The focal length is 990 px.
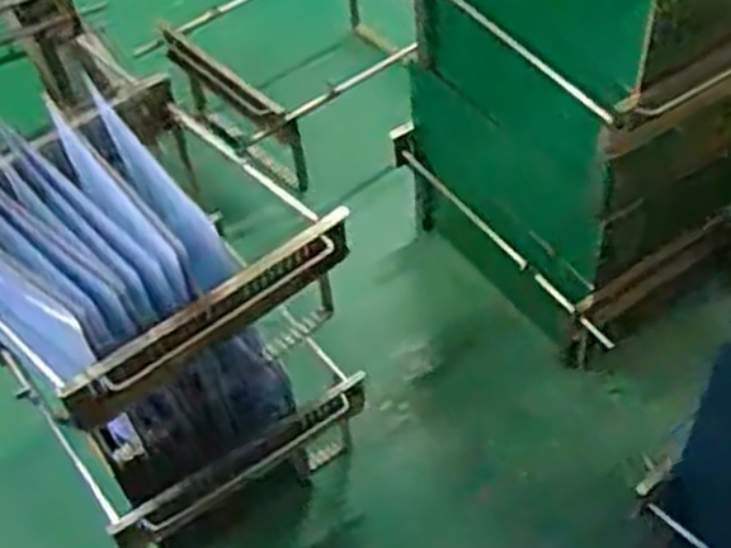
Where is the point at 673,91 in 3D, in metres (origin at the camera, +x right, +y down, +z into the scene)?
(0.436, -0.258, 1.386)

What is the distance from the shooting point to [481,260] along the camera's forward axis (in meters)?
1.99

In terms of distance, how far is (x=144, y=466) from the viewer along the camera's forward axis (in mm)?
1452

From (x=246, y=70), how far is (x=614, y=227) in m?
1.28

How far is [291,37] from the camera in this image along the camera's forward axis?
267.8 centimetres

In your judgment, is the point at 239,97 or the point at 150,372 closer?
the point at 150,372

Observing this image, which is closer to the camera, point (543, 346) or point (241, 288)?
point (241, 288)

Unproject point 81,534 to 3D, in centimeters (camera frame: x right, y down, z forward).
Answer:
(-48.4, 45.2, 174.4)

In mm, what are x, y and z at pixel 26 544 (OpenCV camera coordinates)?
(-579, 468, 1750)

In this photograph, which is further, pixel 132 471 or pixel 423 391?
pixel 423 391

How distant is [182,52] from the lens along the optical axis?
7.537ft

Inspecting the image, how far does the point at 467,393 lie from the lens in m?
1.91

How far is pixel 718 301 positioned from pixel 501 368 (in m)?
0.45

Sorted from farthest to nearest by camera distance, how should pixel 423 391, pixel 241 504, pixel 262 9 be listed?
pixel 262 9
pixel 423 391
pixel 241 504

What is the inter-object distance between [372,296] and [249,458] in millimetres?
596

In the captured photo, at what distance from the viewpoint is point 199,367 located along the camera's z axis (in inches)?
57.48

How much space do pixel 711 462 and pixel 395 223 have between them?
35.23 inches

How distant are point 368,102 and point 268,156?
0.25 m

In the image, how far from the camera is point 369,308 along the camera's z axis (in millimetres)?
2020

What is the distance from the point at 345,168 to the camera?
7.180 feet

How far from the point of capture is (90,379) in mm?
1219

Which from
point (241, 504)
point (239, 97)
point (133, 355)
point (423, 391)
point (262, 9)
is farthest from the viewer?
point (262, 9)

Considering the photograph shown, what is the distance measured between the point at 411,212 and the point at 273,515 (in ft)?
2.43
